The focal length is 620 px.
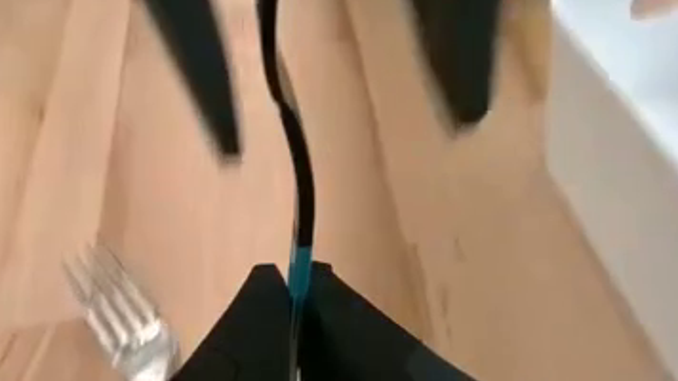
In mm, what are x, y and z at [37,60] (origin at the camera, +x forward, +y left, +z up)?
(369, 192, 84)

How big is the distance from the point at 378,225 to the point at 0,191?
0.199 metres

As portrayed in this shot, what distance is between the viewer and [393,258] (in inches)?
10.15

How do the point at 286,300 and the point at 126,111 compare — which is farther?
the point at 126,111

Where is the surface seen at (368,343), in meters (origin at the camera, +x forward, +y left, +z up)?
(0.077, -0.003, -0.019)

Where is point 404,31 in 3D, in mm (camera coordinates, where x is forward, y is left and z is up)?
(340, -34, 85)

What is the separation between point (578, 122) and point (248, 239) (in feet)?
0.446

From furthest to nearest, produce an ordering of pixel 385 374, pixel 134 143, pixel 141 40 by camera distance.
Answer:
pixel 141 40, pixel 134 143, pixel 385 374

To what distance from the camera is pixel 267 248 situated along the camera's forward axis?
0.266 meters

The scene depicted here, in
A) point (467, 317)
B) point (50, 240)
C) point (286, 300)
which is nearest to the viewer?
point (286, 300)

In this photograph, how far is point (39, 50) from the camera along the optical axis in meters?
0.375

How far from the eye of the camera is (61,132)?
0.326 meters

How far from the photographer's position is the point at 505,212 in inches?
10.46

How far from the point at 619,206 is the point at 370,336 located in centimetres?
16.1

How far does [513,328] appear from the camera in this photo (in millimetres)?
235

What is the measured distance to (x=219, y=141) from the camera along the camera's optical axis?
92mm

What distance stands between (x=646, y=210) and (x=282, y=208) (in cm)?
14.1

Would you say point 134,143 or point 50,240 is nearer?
point 50,240

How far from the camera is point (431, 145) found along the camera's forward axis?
0.291 meters

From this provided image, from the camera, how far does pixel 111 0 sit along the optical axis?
15.66 inches

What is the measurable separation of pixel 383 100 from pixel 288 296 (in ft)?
0.754

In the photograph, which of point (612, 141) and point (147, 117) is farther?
point (147, 117)

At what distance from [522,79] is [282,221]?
0.134 metres
